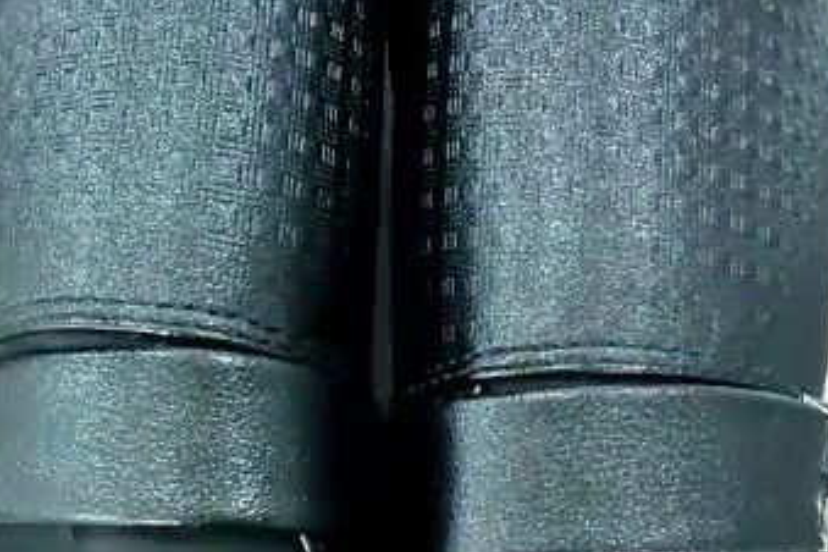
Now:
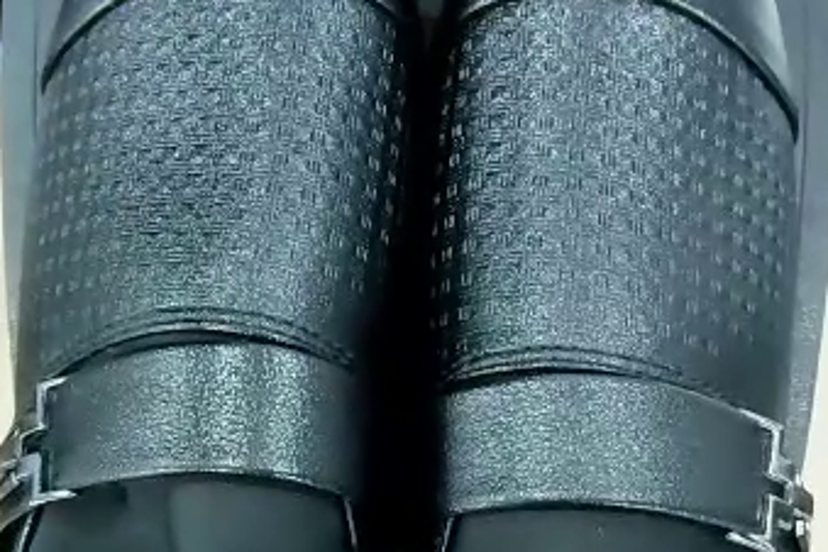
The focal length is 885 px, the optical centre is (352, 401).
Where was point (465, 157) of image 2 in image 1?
[478, 48]
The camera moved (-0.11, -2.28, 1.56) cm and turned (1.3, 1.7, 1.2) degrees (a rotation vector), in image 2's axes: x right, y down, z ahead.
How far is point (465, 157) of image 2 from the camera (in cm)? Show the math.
Same point in image 1: (478, 48)
Lens distortion: too large to triangulate
Depth by eye ~ 14.6 cm
